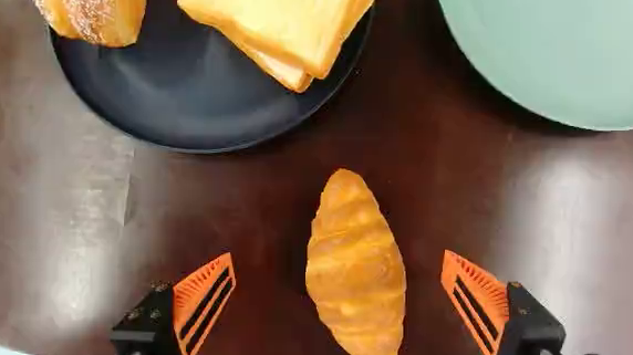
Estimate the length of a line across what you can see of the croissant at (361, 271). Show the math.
True span ≈ 6.4 cm
Edges: (307, 269), (404, 273)
Apparent span = √((404 − 307)² + (273 − 269)²) = 97 px
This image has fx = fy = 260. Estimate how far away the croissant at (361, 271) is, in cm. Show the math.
Depth = focal length × true span ÷ apparent span = 260 × 6.4 ÷ 97 = 17.2 cm
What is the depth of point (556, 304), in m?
0.204
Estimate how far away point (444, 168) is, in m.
0.207
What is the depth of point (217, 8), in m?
0.170
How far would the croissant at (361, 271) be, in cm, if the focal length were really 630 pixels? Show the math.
Depth = focal length × true span ÷ apparent span = 630 × 6.4 ÷ 97 = 41.6 cm
